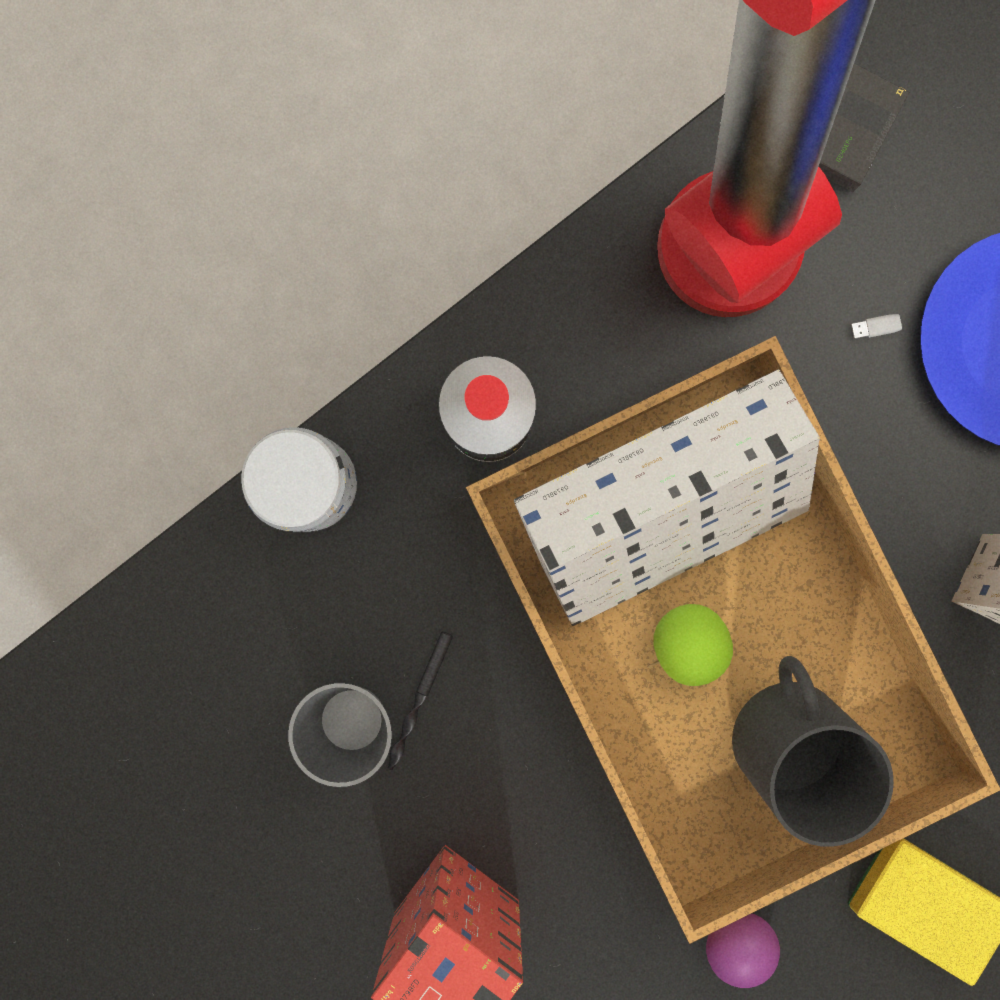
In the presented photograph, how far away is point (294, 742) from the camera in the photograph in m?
1.08

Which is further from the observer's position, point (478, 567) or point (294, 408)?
point (294, 408)

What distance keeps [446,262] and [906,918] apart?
4.133ft

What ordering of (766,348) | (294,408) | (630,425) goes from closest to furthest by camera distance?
(766,348) < (630,425) < (294,408)

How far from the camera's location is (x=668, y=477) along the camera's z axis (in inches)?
39.82

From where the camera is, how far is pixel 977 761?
3.590 ft

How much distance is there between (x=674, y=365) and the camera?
117.6cm

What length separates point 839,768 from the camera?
1.13m

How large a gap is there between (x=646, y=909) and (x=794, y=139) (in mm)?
631

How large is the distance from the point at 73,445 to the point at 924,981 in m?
1.43

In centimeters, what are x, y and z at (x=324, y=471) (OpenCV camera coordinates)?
(-12.8, -2.1, 106.1)

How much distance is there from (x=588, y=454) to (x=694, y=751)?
25.2 cm

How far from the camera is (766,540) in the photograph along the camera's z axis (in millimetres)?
1170

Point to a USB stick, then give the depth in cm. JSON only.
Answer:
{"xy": [877, 326], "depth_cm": 116.9}

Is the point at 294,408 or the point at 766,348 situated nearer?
the point at 766,348

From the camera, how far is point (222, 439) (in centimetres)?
211.6

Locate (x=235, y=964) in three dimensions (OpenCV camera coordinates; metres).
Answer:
(-0.211, 0.371, 1.165)

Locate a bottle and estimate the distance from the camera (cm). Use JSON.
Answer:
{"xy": [487, 408], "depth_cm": 98.3}

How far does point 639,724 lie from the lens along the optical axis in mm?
1166
